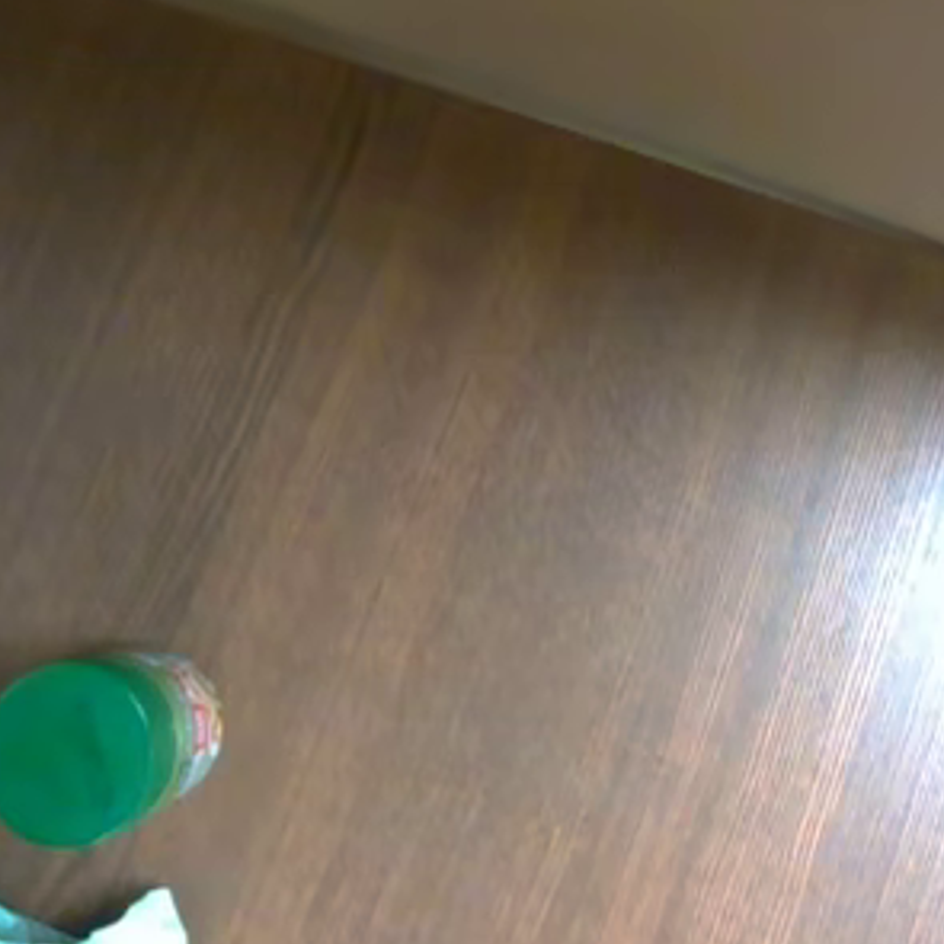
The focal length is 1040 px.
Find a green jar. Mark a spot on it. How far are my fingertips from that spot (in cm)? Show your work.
Where the fingertips would meet: pixel (474, 787), depth ≈ 9.5 cm
Green jar: pixel (107, 724), depth ≈ 37.3 cm
Ahead = object depth − fingertip depth = 37.3 − 9.5 = 27.8 cm
Right of the fingertips ≈ -13.3 cm
Down from the fingertips ≈ 8.0 cm
Distance = √(ahead² + right² + down²) = √(27.8² + (-13.3)² + 8.0²) = 31.8 cm
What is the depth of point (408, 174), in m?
0.487
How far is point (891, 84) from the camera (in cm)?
36.5
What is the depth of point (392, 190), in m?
0.486
